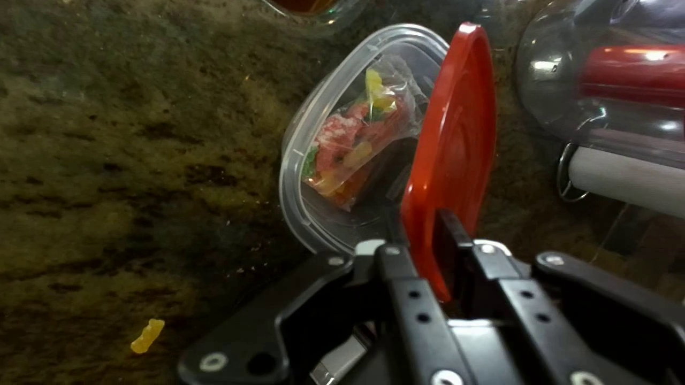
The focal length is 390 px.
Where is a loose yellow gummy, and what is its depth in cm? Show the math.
Location: (145, 336)
Edge pixels: (135, 352), (160, 319)
Size in pixels = sqrt((160 - 135)^2 + (352 - 319)^2) = 41 px
Real size: about 3.1 cm
Distance from the camera = focal length * real size / size in pixels = 390 * 3.1 / 41 = 29.5 cm
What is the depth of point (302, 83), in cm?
31.1
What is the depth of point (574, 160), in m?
0.54
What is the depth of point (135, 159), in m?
0.27
